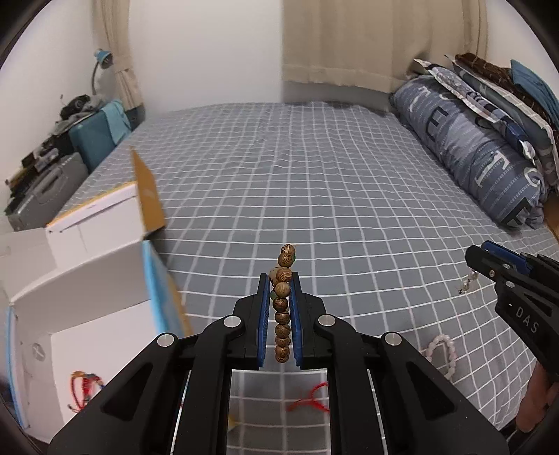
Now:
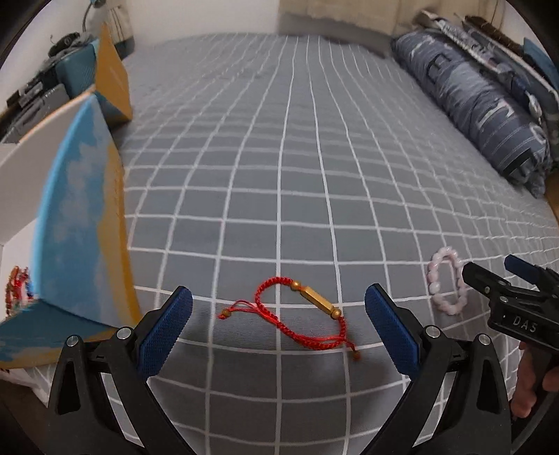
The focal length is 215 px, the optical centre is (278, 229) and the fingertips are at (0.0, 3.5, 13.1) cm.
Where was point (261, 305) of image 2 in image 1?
[314, 399]
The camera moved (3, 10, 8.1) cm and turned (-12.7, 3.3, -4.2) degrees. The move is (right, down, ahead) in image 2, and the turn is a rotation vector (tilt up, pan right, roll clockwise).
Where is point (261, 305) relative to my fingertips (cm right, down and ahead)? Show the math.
Same point in image 1: (314, 399)
Lens distortion: too large to triangulate
Estimated depth ≈ 15.4 cm
Right of the camera ≈ -1.3 cm
Down from the camera ≈ 5.6 cm
From the fingertips = (right, down, depth) − fingertips = (-1.3, 5.6, 15.4) − (0.0, 3.5, 13.1) = (-1.3, 2.1, 2.3) cm
Between the fingers? no
